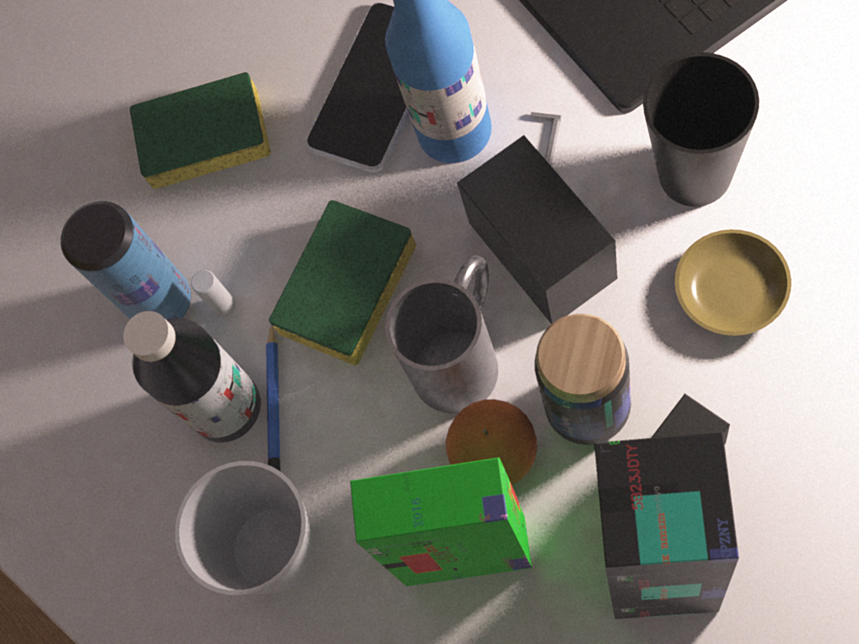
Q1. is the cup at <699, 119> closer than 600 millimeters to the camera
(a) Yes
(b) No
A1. b

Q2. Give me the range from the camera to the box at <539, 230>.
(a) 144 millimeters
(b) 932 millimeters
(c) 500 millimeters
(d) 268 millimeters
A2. b

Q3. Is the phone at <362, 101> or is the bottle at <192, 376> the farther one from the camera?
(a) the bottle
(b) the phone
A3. b

